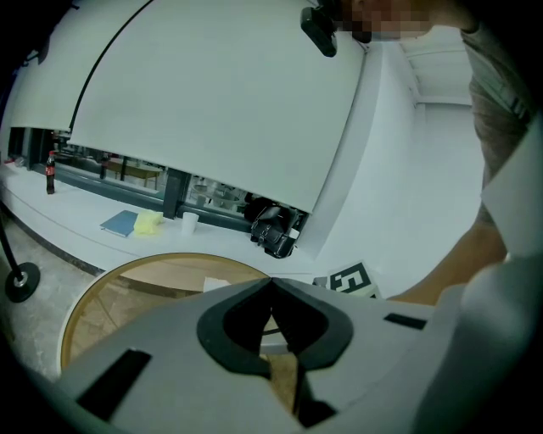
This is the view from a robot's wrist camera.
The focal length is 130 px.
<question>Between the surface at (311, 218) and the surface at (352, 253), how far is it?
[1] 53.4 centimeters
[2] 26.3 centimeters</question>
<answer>1</answer>
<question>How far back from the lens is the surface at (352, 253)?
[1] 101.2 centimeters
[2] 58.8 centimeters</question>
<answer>1</answer>
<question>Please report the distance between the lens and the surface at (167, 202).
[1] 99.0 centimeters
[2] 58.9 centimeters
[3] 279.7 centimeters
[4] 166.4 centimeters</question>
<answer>2</answer>
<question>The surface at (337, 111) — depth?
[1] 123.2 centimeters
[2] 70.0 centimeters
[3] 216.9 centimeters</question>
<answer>2</answer>
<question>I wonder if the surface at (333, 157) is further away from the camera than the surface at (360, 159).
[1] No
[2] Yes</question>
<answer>2</answer>
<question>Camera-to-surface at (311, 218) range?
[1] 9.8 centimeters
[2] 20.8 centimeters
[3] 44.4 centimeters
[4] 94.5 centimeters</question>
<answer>4</answer>
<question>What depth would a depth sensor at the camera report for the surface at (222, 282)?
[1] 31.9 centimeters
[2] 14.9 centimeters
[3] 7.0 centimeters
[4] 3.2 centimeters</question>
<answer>1</answer>
